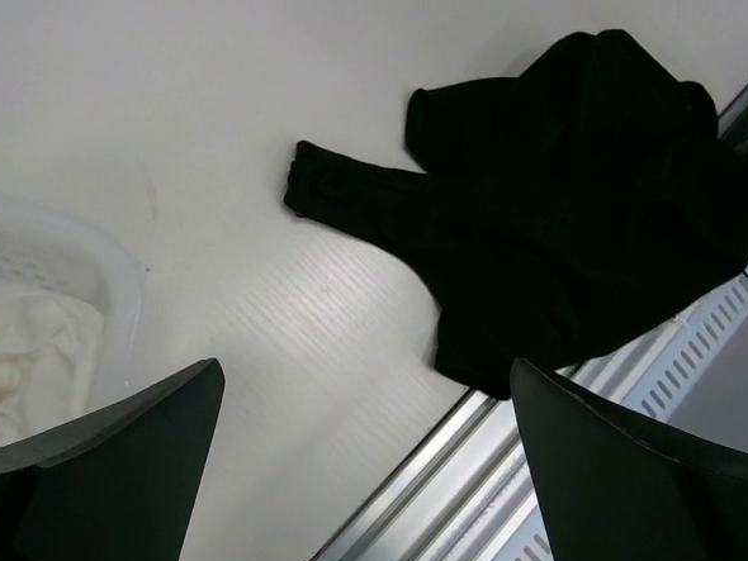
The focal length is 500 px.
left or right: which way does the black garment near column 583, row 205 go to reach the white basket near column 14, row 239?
Left
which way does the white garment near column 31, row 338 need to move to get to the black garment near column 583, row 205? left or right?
Right
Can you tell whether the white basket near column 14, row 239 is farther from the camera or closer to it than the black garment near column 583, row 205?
Closer
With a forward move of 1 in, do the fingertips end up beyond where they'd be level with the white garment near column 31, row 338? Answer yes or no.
No
